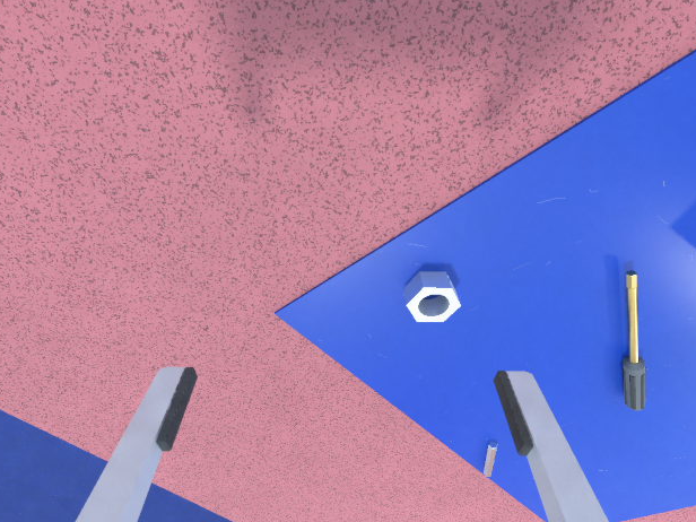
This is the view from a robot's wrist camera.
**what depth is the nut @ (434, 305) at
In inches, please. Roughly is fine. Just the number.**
8

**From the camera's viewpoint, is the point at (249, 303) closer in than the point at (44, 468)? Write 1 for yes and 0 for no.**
1

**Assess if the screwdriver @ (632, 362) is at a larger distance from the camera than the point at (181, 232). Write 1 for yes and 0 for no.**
1

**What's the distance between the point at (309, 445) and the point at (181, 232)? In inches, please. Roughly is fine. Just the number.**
9

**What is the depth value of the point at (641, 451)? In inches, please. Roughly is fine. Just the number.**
13

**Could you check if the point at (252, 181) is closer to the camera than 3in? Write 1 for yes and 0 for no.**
0

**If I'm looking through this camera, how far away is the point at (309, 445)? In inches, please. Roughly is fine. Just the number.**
13

